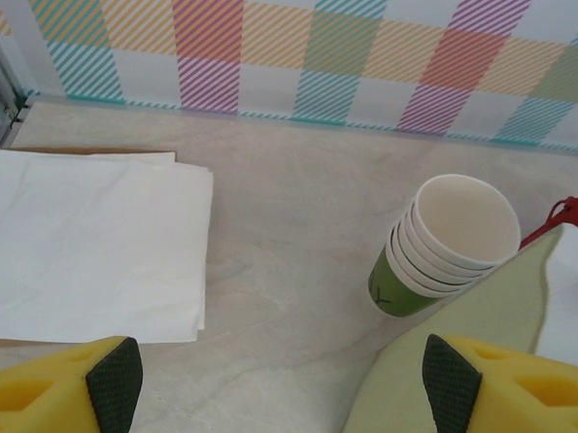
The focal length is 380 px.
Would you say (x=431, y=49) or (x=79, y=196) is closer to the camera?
(x=79, y=196)

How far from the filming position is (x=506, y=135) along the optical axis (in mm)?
656

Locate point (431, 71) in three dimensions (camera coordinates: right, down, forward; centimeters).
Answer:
(20.5, -20.8, 54.7)

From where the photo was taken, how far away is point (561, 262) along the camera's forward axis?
0.592ft

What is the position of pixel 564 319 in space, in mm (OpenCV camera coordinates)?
(116, 44, 162)

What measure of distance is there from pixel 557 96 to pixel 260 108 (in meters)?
0.457

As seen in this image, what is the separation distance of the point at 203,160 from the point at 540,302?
43.6cm

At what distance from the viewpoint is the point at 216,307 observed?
0.415 metres

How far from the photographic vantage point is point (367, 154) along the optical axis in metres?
0.579

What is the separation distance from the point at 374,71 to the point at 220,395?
1.516 ft

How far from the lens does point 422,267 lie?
12.83 inches

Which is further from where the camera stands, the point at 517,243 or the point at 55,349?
the point at 55,349

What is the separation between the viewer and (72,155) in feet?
1.396

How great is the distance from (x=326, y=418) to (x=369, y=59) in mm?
451

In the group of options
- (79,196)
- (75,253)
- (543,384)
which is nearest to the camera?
(543,384)

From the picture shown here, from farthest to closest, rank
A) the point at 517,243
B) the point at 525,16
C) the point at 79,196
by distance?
the point at 525,16 → the point at 79,196 → the point at 517,243

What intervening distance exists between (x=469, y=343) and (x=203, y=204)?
0.362 metres

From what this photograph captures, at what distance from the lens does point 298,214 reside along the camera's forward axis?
500 millimetres

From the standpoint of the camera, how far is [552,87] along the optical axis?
57.5cm

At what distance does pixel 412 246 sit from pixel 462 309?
8.3cm

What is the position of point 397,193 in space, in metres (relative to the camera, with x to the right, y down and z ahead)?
(0.154, -0.032, 0.545)

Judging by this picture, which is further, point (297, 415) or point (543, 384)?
point (297, 415)

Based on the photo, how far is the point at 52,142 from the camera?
0.503 m
